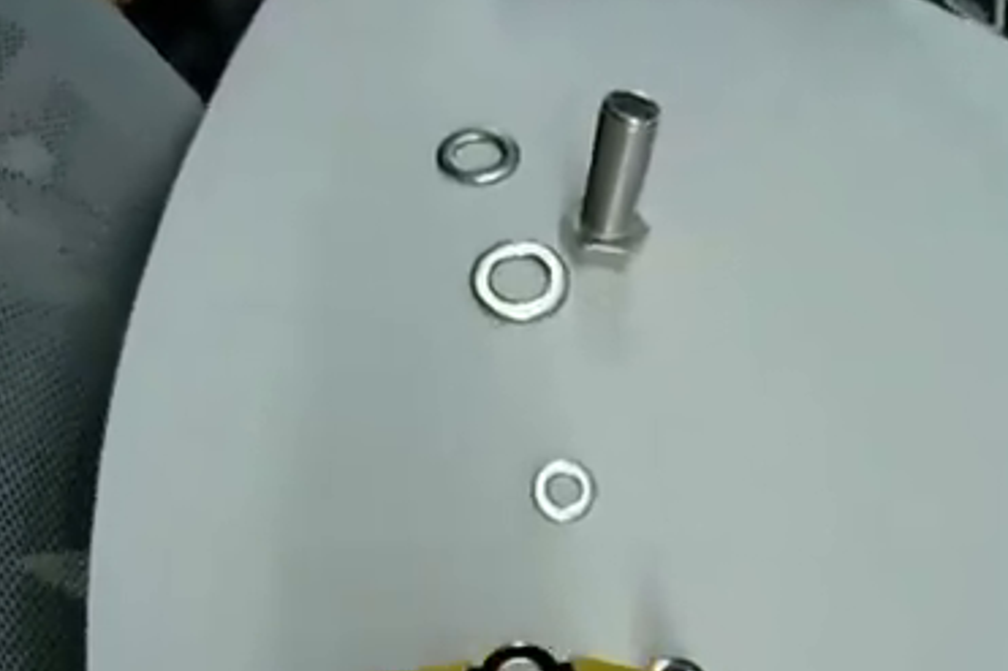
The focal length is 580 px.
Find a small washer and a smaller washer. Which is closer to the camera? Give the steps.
Small washer: pixel (550, 300), depth ≈ 20.7 cm
Smaller washer: pixel (506, 153), depth ≈ 24.0 cm
Compare the depths: 20.7 < 24.0
Closer: small washer
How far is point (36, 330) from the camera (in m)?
0.186
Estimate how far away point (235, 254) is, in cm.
22.0
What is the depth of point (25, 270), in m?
0.179
